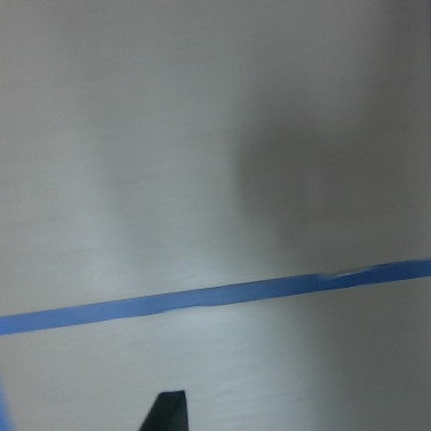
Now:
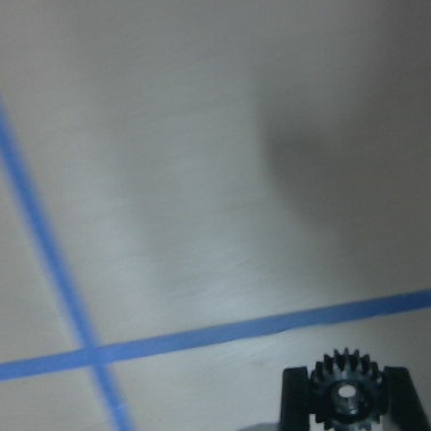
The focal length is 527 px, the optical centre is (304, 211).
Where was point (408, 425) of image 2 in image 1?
on the gripper
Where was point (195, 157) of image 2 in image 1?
out of view
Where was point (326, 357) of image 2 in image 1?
moved
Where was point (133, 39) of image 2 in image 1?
out of view
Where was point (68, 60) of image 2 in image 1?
out of view
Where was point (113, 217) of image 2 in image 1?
out of view
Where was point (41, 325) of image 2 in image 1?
out of view
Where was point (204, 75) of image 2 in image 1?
out of view
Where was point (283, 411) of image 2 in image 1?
on the gripper
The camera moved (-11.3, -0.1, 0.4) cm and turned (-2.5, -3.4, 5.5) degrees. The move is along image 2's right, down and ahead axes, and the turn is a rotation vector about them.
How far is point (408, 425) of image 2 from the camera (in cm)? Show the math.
In image 1: it moves with the camera, so can't triangulate
Depth by eye ≈ 12.1 cm
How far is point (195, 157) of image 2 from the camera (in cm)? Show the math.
In image 1: out of view, so can't triangulate
Depth by eye ≈ 23.9 cm
